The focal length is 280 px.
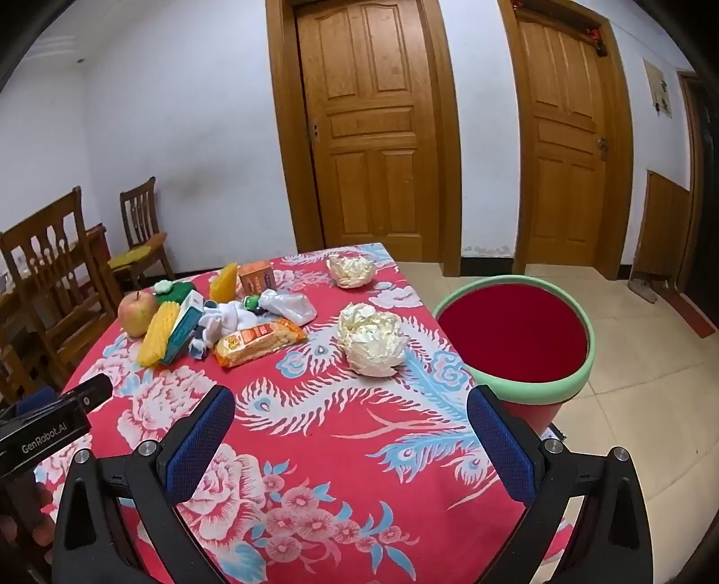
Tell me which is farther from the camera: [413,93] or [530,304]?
[413,93]

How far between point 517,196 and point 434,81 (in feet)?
2.680

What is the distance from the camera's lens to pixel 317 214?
172.0 centimetres

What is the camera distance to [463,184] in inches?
51.58

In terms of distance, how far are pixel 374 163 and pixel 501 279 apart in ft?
4.680

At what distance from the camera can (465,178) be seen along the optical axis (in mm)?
1288

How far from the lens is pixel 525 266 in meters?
1.503

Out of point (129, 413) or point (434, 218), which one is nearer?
point (129, 413)

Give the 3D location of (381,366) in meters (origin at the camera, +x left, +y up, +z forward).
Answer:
(-0.023, -0.048, 0.223)

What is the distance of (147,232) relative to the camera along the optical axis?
1.545 metres

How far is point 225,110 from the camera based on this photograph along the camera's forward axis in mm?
1222

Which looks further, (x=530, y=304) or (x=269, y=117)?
(x=269, y=117)

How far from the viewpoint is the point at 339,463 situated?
17.2 cm

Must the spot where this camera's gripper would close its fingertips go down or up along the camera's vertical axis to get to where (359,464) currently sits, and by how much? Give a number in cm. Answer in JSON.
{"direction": "down", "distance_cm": 7.1}

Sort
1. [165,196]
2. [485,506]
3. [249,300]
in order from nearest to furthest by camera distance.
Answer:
1. [485,506]
2. [249,300]
3. [165,196]

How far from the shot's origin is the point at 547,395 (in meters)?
0.222

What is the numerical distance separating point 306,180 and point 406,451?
5.413 feet

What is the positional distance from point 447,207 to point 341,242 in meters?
0.776

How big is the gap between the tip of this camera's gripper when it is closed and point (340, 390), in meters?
0.111

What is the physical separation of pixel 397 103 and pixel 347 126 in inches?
13.72

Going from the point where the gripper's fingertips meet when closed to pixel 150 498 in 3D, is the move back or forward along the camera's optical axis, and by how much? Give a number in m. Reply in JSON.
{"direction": "back", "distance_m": 0.088}

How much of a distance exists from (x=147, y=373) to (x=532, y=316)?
57.7 centimetres

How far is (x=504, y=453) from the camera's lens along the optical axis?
0.234ft

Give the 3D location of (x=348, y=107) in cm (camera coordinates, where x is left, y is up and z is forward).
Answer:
(3.4, 122.7, 138.6)

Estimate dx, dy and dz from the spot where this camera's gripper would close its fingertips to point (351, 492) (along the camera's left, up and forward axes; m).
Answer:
(0.002, -0.083, 0.022)

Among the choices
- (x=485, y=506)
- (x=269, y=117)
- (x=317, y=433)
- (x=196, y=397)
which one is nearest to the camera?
(x=485, y=506)

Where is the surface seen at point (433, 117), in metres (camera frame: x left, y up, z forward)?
(-0.467, 1.109, 1.302)
